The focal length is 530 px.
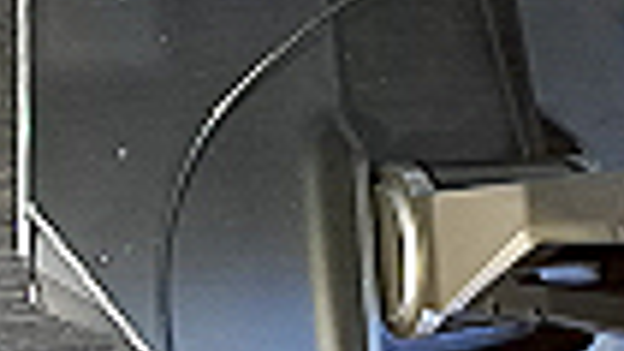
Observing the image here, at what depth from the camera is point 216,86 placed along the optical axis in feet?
1.377

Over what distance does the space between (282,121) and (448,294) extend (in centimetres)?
19.4

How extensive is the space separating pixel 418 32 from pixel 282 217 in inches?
9.33

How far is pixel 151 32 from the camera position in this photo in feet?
1.371

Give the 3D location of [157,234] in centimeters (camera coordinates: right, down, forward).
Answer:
(-10.5, 4.2, 38.3)

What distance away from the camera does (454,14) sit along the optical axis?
530 millimetres

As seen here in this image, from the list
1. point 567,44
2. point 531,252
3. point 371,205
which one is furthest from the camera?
point 567,44

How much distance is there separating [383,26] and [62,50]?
26.8 centimetres

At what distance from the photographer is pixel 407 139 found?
0.470 m

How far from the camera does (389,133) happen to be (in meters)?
0.468

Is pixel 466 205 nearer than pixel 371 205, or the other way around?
pixel 466 205

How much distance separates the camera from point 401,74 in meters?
0.493

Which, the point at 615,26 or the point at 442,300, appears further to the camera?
the point at 615,26

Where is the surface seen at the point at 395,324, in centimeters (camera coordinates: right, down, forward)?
(5.8, 10.4, 36.3)

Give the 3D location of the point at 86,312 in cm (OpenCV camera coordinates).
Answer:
(-16.9, 10.4, 42.2)

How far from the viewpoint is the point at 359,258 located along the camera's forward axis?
37.6 cm

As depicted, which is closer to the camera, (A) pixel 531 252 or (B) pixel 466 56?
(A) pixel 531 252

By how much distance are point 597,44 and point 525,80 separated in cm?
9.9

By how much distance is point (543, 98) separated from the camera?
1.599 feet

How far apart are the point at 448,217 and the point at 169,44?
0.250m

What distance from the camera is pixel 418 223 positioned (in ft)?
1.080

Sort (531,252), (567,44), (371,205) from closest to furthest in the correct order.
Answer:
1. (531,252)
2. (371,205)
3. (567,44)

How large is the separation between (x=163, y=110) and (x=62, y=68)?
0.233ft
